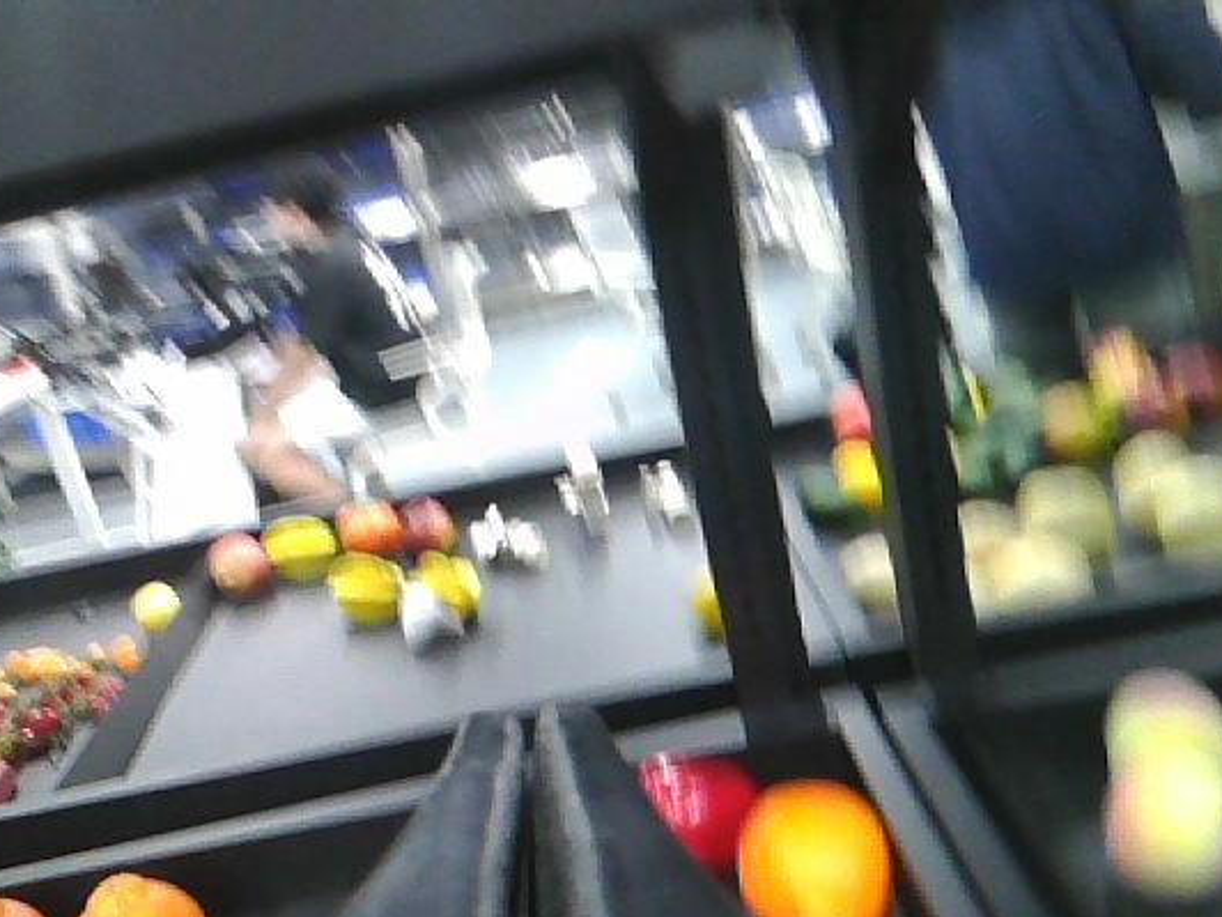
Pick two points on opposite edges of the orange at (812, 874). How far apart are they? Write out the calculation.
Physical span ≈ 9.1 cm
Endpoints: (738, 874), (892, 874)
Apparent span = 892 - 738 = 154 px
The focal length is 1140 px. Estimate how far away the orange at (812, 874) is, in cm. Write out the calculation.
Depth = focal length · physical span / apparent span = 1140 · 9.1 / 154 = 67.4 cm
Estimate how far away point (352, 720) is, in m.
1.150
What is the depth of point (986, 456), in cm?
129.6
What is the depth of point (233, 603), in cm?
154.6
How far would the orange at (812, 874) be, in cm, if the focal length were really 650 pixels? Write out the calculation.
Depth = focal length · physical span / apparent span = 650 · 9.1 / 154 = 38.4 cm
